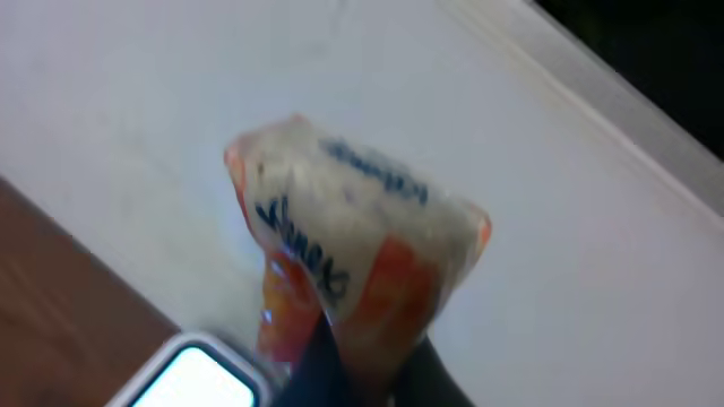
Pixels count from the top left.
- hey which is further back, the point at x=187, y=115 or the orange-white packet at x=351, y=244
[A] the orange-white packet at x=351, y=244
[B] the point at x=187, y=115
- B
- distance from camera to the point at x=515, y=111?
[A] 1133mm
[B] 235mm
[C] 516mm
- B
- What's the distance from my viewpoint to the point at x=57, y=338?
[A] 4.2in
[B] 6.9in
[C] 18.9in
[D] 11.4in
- D
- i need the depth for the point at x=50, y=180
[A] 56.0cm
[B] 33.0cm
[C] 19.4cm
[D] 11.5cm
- B
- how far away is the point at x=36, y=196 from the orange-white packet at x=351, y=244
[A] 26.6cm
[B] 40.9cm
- B
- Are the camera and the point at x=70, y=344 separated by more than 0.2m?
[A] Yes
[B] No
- A
